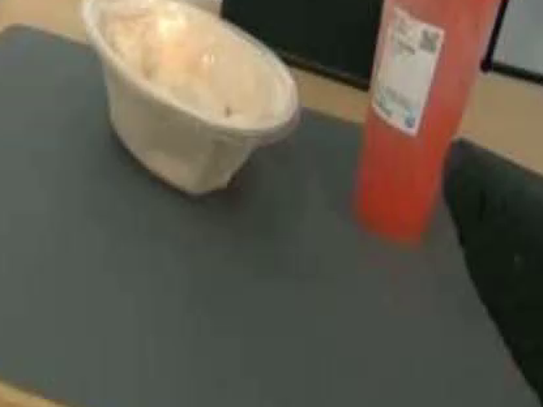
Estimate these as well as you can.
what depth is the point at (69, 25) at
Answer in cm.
68.1 centimeters
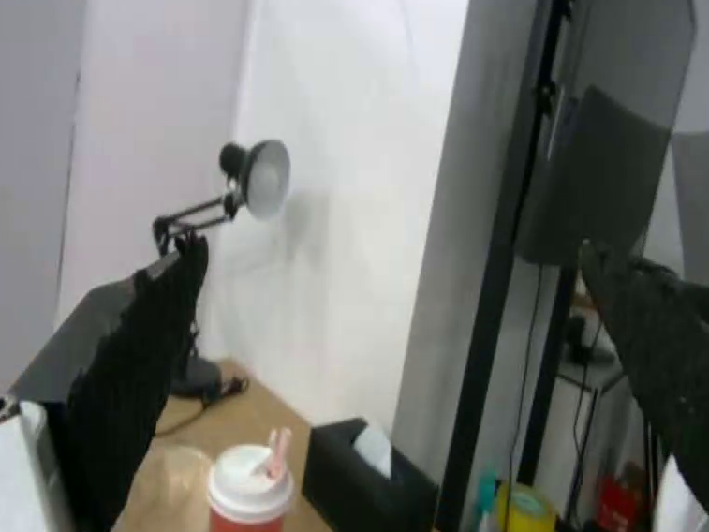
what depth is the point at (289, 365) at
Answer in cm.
111.2 centimeters
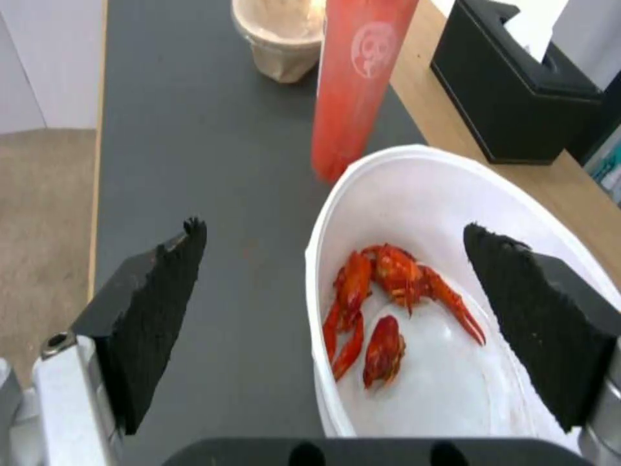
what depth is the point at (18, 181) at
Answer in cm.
114.9 centimeters
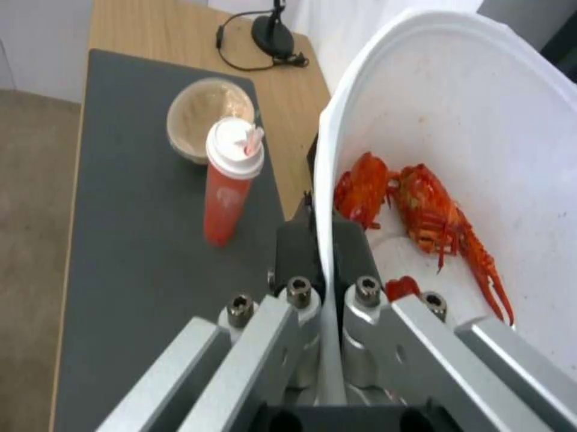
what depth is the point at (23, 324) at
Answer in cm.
102.1 centimeters
